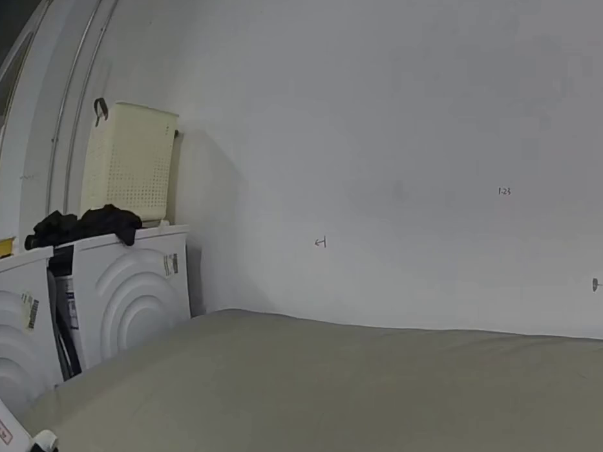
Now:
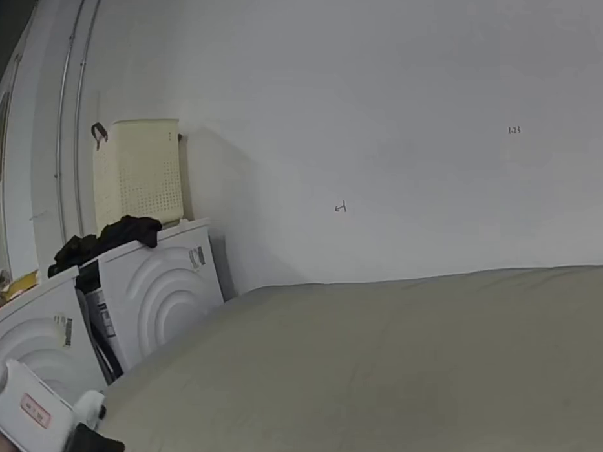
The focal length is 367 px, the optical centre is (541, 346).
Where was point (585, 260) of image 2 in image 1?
[557, 330]
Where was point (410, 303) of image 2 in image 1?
[379, 356]
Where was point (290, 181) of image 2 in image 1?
[276, 205]
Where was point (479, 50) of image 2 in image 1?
[482, 104]
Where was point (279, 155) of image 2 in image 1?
[269, 176]
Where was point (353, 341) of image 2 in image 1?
[316, 390]
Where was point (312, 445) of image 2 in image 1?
out of view
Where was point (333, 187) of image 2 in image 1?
[317, 219]
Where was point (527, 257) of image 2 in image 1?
[501, 320]
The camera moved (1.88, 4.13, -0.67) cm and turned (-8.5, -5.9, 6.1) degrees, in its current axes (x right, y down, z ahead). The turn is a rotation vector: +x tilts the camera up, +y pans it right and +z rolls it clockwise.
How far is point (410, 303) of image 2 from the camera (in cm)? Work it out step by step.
Match in image 1: (379, 356)
Lens distortion: too large to triangulate
Estimated depth ≈ 86.7 cm
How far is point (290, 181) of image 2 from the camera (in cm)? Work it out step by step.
Match in image 1: (276, 205)
Lens distortion: too large to triangulate
Estimated depth ≈ 107.2 cm
